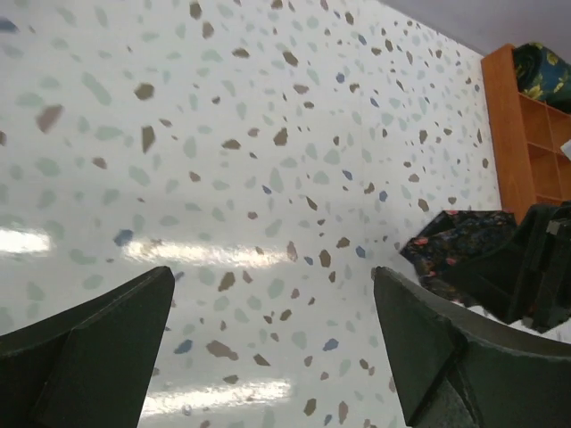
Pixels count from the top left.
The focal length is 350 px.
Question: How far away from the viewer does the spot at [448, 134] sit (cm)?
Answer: ~51.9 cm

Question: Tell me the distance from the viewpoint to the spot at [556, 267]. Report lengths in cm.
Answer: ~24.6 cm

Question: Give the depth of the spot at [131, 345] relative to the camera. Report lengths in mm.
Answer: ~108 mm

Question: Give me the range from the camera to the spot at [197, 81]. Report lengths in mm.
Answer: ~342 mm

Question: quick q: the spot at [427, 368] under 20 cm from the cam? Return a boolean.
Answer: true

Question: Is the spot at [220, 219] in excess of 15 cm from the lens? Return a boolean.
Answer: true

